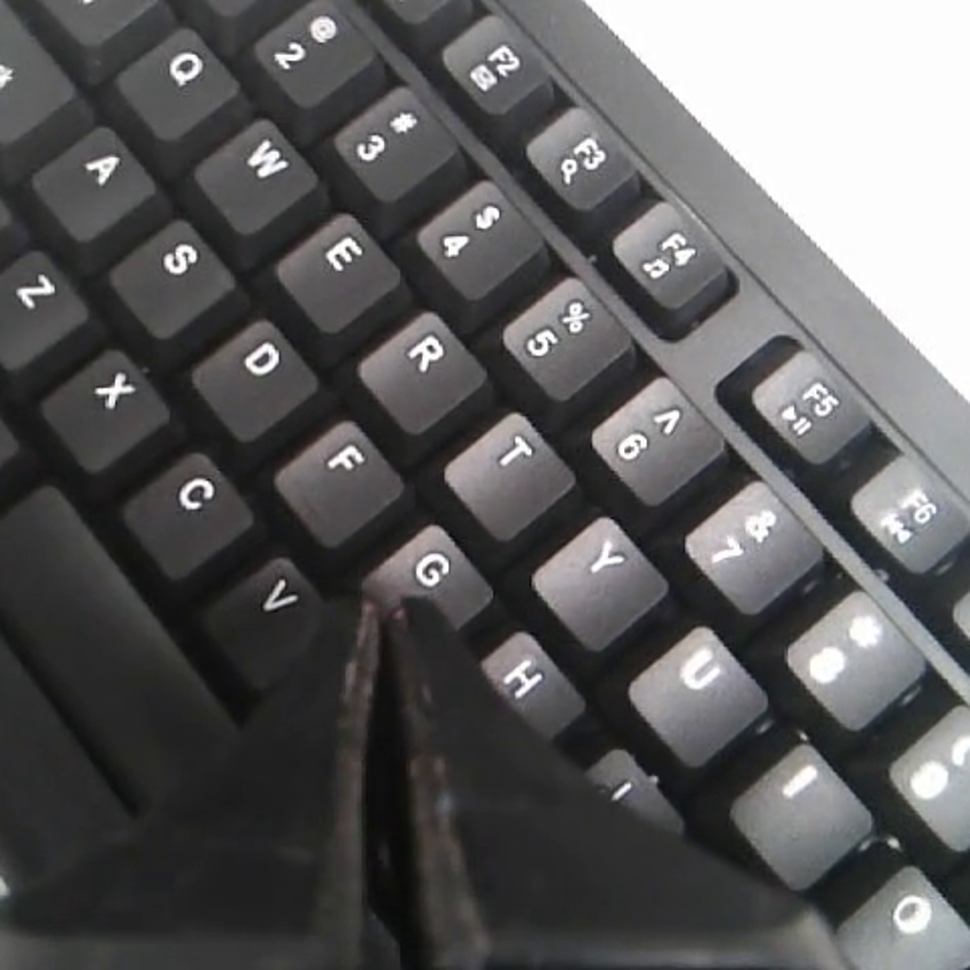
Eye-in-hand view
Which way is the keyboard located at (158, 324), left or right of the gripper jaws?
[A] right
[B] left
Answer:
[B]
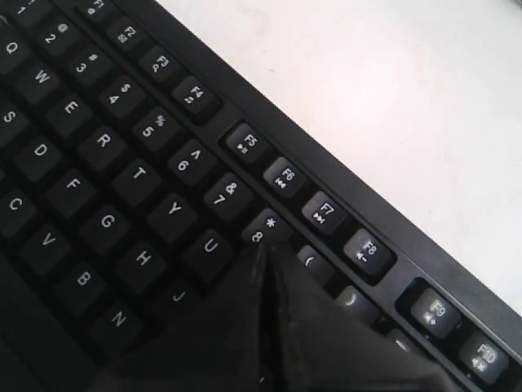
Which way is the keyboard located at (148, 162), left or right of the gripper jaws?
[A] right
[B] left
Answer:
[B]
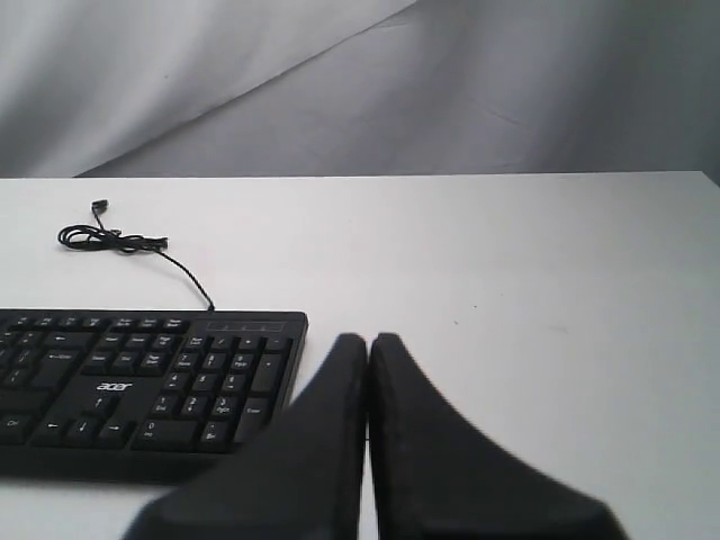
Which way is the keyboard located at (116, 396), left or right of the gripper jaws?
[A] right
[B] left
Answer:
[B]
